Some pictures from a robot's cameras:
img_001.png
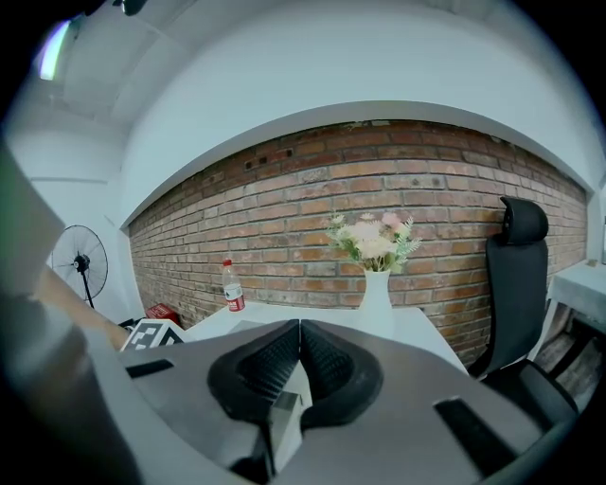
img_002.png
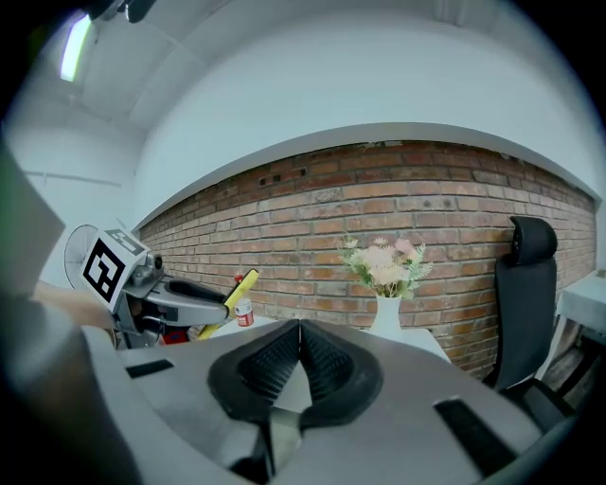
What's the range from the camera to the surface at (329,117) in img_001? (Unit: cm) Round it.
It's about 37 centimetres away.
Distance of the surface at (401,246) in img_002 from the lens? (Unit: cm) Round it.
Approximately 28 centimetres.
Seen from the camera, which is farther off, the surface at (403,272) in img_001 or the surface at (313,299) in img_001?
The surface at (313,299) in img_001 sits farther back.
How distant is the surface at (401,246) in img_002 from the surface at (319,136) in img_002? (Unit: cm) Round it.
It's about 41 centimetres.
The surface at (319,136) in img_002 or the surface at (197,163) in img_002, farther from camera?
My answer is the surface at (197,163) in img_002.
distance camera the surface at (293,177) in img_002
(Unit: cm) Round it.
Close to 54 centimetres.
